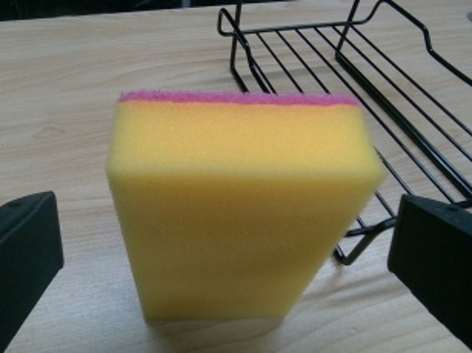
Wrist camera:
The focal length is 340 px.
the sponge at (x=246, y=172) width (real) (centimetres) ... 7
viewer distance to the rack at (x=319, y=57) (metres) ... 0.32
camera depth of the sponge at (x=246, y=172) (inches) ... 3
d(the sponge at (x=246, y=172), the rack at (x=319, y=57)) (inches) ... 11
